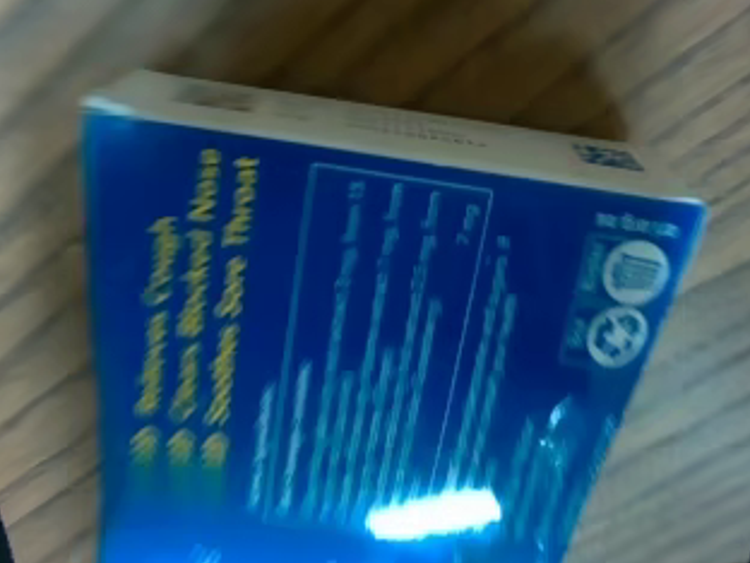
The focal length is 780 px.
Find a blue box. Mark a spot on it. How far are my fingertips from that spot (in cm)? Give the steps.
Where the fingertips would meet: pixel (366, 548), depth ~ 9.5 cm
Blue box: pixel (383, 277), depth ~ 10.4 cm
Ahead = object depth - fingertip depth = 10.4 - 9.5 = 0.9 cm
Right of the fingertips ~ 0.2 cm
Down from the fingertips ~ -3.3 cm
Distance = sqrt(ahead**2 + right**2 + down**2) = sqrt(0.9**2 + 0.2**2 + (-3.3)**2) = 3.4 cm
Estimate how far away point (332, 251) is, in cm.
10.3
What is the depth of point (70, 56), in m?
0.122
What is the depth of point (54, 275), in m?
0.137
